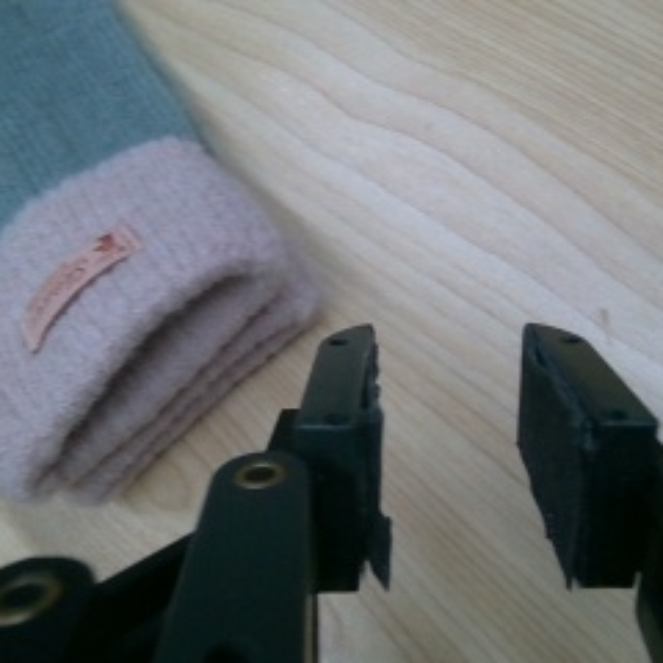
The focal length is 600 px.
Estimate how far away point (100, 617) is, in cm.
5.7
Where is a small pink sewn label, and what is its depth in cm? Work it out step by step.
Position in the image: (117, 241)
Endpoints: (23, 332), (125, 230)
Size in pixels = √((125 - 23)² + (332 - 230)²) = 144 px
Real size ≈ 2.9 cm
Distance = focal length × real size / size in pixels = 600 × 2.9 / 144 = 12.1 cm
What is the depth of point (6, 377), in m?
0.121
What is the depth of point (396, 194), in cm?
17.2
